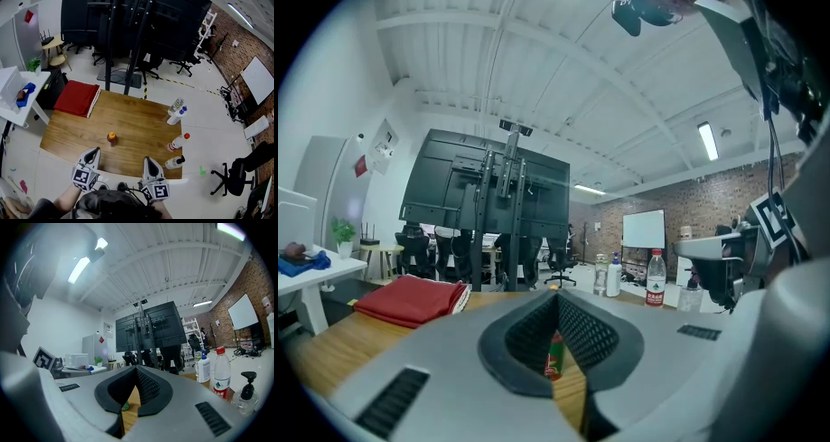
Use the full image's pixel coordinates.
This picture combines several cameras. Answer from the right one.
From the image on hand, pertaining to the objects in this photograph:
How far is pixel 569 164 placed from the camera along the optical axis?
4.563 ft

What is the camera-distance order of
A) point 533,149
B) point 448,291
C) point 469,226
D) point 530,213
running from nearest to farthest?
point 448,291 < point 469,226 < point 530,213 < point 533,149

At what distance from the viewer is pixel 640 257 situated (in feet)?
11.90

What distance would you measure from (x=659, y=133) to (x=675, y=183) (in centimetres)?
187.3

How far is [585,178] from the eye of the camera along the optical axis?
15.686 feet

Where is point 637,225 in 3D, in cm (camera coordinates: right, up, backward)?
(243.9, -14.1, -363.7)

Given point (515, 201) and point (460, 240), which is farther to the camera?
point (460, 240)

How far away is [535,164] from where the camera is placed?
1.18m

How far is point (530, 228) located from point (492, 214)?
304 millimetres

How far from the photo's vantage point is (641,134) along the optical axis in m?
2.30

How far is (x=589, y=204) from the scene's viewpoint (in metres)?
6.63

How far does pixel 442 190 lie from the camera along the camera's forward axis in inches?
32.16

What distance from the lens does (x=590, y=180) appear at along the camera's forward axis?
489.4 cm

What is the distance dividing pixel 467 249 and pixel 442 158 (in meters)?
1.41

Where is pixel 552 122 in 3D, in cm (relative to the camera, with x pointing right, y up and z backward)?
(-2.6, 194.0, -233.6)

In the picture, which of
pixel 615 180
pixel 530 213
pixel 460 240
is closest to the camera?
pixel 530 213

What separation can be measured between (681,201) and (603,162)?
2.55 metres

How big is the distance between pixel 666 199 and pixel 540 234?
4.25 meters

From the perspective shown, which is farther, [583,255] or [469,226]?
[583,255]

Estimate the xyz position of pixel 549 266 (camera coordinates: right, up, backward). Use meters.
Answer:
(-0.087, -1.062, -3.115)

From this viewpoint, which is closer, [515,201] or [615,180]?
[515,201]

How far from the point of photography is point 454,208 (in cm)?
83.3

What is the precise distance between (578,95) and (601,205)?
4767 mm
